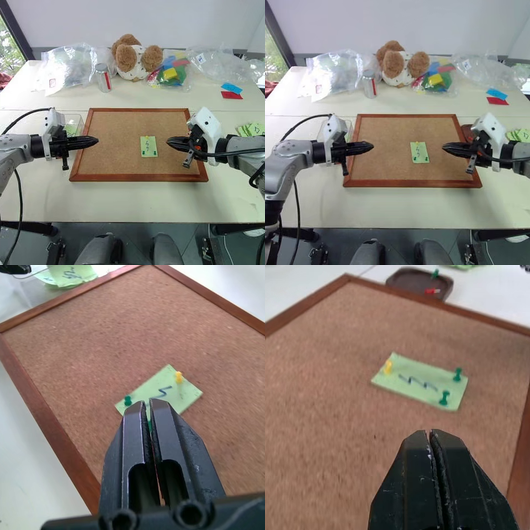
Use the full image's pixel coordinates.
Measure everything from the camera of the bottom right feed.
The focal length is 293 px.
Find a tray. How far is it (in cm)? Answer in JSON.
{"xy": [421, 283], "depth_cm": 42.5}
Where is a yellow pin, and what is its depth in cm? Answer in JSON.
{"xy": [388, 366], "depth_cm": 27.9}
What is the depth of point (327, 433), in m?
0.220
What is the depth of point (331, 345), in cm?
29.6
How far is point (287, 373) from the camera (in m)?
0.261
